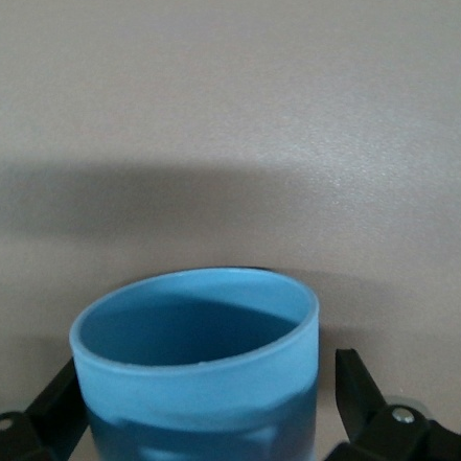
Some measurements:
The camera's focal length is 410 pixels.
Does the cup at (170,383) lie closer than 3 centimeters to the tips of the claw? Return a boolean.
False
